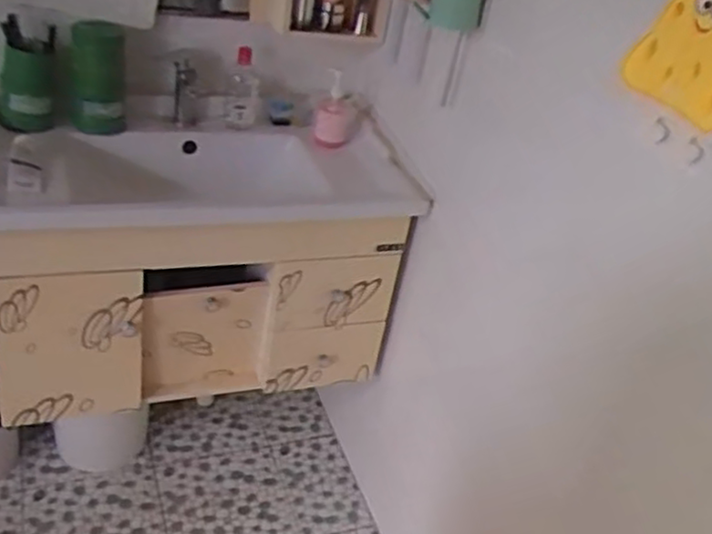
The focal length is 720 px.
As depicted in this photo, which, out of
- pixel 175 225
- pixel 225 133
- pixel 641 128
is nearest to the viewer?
pixel 641 128

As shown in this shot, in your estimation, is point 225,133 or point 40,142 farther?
point 225,133

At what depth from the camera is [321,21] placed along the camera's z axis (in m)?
1.554

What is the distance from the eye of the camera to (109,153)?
1.478m

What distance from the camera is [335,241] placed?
1405 mm

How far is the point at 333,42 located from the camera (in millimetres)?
1543

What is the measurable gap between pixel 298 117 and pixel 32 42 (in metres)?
0.553

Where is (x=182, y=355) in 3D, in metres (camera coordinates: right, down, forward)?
(-0.359, 0.184, 1.492)

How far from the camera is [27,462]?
5.830ft

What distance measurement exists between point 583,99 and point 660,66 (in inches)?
11.07

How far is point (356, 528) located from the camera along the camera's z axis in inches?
71.34

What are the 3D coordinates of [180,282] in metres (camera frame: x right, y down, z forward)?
(-0.340, 0.029, 1.398)

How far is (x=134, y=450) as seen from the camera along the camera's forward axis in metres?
1.902

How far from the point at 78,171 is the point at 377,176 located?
615 millimetres

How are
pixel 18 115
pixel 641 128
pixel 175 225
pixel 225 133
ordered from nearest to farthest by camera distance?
pixel 641 128
pixel 175 225
pixel 18 115
pixel 225 133

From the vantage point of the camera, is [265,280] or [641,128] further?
[265,280]

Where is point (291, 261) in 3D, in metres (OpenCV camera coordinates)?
(-0.128, -0.010, 1.425)

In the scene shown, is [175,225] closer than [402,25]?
Yes

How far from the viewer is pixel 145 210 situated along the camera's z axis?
1196 mm

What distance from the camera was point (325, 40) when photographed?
5.047ft

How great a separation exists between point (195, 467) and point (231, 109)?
92.0cm

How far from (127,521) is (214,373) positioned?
463 millimetres

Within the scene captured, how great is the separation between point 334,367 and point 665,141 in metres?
0.940
